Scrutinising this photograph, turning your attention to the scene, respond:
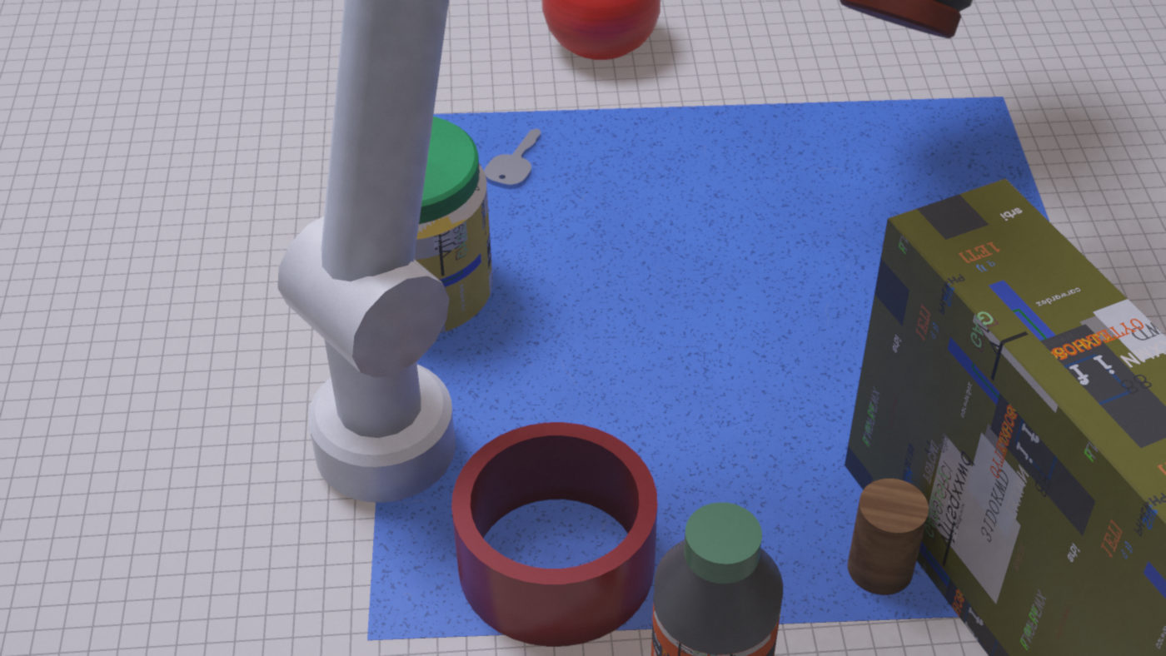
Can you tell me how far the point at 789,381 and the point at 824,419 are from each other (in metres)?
0.03

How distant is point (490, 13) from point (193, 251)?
28.2cm

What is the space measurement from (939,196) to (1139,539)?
1.273ft

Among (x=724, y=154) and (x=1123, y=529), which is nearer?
(x=1123, y=529)

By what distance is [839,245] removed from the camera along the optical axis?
904 millimetres

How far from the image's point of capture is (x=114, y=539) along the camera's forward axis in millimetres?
762

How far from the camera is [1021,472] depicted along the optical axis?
0.64m

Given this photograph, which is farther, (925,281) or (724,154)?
(724,154)

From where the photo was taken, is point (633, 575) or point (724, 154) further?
point (724, 154)

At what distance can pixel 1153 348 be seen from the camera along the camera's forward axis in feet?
2.03

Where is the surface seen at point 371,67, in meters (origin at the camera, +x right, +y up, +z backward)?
(-0.083, 0.103, -0.630)

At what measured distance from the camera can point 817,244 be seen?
2.967 ft

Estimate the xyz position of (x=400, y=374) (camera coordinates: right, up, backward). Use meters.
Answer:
(-0.085, -0.021, -0.737)

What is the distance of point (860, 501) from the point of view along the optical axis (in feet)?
2.35

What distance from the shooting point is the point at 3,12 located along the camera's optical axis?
1.07 metres

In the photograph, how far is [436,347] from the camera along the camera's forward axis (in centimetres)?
84.9

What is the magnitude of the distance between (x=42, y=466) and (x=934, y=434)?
435 millimetres
